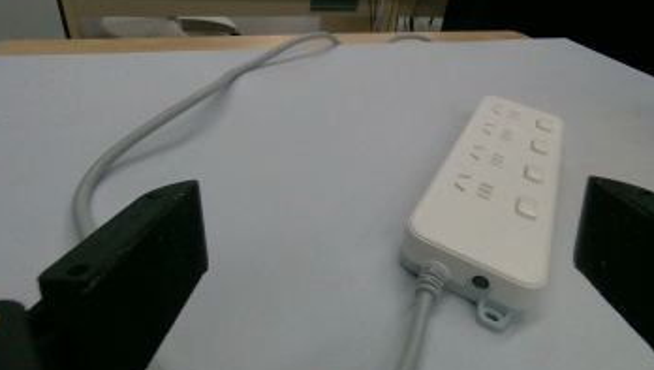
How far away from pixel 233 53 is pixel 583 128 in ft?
1.163

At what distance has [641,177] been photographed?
1.060ft

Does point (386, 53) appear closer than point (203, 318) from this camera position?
No

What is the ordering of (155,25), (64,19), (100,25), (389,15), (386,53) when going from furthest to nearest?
(389,15) > (155,25) > (100,25) > (64,19) > (386,53)

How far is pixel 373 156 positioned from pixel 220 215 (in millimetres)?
120

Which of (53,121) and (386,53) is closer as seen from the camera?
(53,121)

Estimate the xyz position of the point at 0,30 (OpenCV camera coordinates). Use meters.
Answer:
(-0.856, -0.406, 1.097)

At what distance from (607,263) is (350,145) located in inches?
9.08

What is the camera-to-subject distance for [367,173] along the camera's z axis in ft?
0.919

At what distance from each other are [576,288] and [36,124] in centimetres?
34.6

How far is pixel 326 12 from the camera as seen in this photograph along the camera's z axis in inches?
60.38

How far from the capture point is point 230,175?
0.850 ft

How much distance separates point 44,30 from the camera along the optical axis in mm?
1150

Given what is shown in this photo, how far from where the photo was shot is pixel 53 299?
6.0cm

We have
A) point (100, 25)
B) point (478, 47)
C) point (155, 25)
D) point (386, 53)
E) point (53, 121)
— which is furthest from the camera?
point (155, 25)

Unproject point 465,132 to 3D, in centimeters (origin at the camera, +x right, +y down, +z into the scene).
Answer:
(10.0, -3.8, 28.8)

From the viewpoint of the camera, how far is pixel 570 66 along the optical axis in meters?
0.538

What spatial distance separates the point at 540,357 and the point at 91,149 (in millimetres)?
277

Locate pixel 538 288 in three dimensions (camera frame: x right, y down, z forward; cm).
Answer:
(9.6, 4.7, 18.1)

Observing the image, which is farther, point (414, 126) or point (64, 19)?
point (64, 19)

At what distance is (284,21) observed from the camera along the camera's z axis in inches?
58.87

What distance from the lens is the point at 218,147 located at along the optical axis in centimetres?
28.2

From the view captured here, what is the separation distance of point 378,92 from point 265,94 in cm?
10.8
